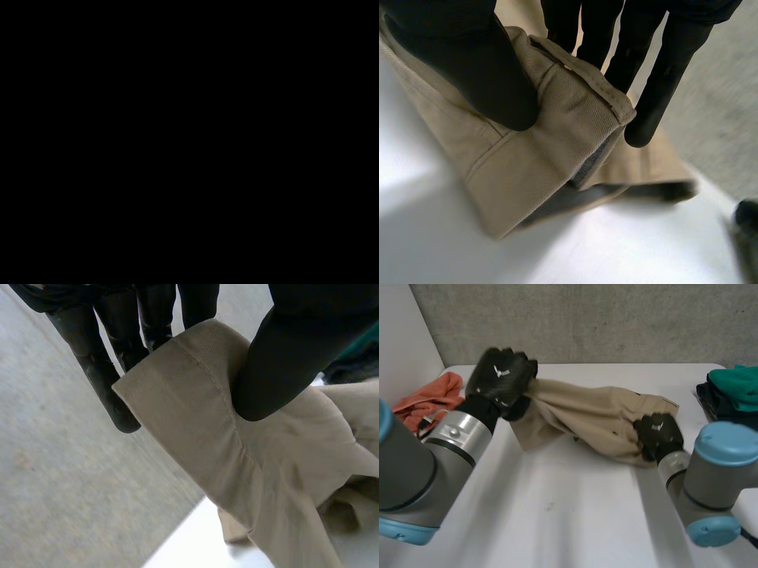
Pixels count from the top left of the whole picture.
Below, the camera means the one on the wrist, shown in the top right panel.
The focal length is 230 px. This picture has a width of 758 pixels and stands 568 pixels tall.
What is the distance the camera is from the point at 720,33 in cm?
52.7

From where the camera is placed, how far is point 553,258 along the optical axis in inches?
5.86

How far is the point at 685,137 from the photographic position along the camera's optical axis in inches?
23.79

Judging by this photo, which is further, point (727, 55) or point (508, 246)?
point (727, 55)

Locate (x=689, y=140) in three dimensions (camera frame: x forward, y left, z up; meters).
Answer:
(0.602, -0.319, -0.003)

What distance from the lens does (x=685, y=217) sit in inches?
12.32

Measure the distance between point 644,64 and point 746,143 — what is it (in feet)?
1.014

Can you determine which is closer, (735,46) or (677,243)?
(677,243)

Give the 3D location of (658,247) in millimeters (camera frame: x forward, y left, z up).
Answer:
(223, -89, -104)

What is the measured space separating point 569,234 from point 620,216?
0.244ft

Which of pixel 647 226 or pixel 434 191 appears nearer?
pixel 434 191

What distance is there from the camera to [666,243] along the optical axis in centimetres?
23.6

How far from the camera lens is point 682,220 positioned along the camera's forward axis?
0.302 meters

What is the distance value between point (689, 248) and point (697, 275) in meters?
0.034

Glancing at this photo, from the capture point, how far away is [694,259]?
9.62 inches

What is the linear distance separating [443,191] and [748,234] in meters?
0.391

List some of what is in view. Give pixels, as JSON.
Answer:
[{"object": "waistband", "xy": [573, 94]}]

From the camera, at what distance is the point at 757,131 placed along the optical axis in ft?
1.768
